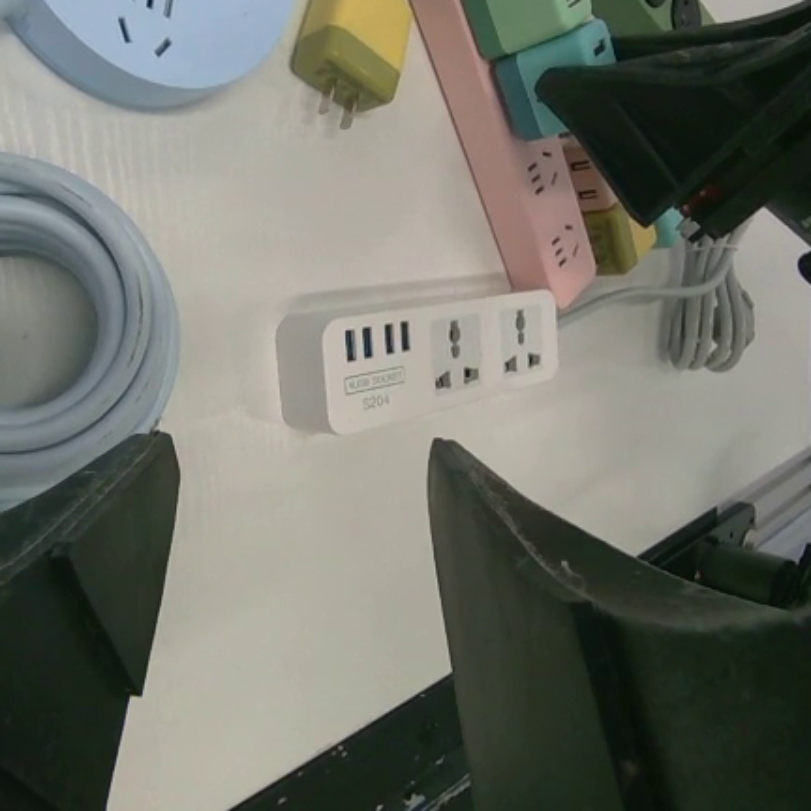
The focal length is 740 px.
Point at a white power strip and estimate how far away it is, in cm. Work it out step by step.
Location: (385, 365)
Edge pixels: (414, 306), (424, 413)
Size in the image = √((424 − 414)² + (413 − 306)²) = 107 px
Real size ≈ 4.7 cm
Depth = focal length × real size ÷ size in the image = 740 × 4.7 ÷ 107 = 32.5 cm
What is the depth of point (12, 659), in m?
0.074
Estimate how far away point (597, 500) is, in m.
0.479
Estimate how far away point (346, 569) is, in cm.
34.4
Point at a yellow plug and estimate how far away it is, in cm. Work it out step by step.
Location: (353, 40)
Edge pixels: (301, 30), (405, 62)
Size in the image = √((405 − 301)² + (62 − 30)²) = 109 px
Real size ≈ 4.6 cm
Depth = focal length × real size ÷ size in the image = 740 × 4.6 ÷ 109 = 31.2 cm
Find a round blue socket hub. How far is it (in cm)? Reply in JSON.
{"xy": [156, 8], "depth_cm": 23.8}
